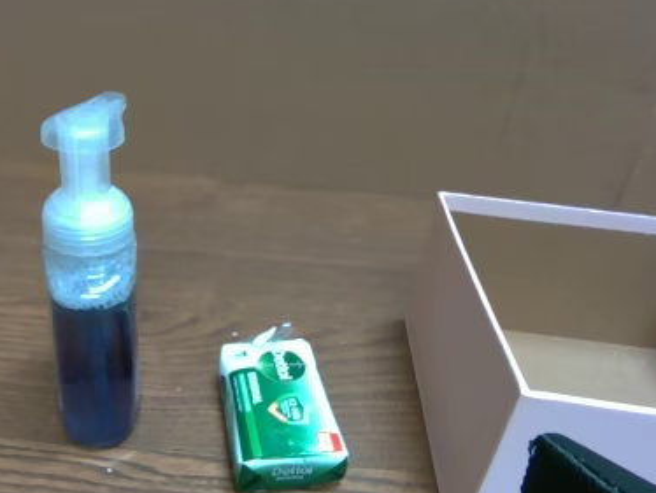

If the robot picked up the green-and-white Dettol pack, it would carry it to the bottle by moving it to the left in the frame.
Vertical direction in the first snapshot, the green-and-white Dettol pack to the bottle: up.
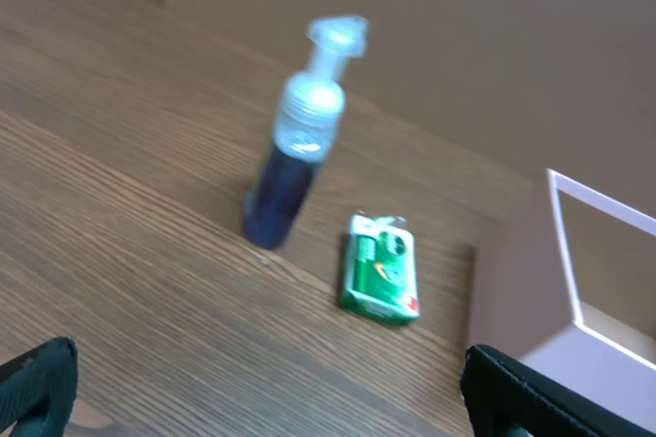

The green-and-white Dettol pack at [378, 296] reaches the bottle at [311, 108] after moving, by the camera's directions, 5.1 cm to the left, 12.8 cm up and 3.0 cm back.
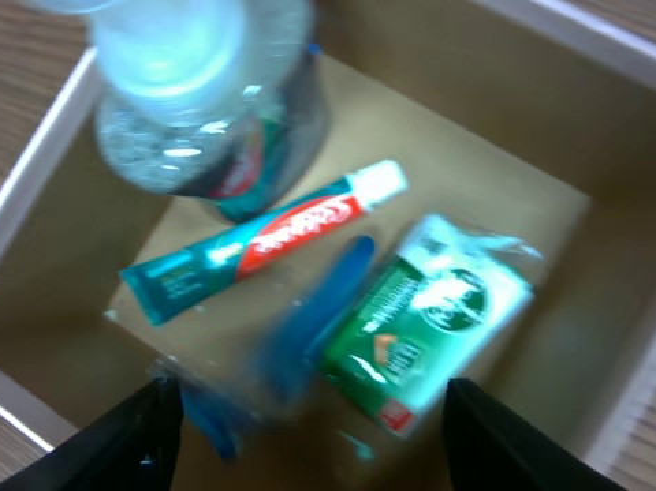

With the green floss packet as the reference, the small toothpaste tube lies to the left in the picture.
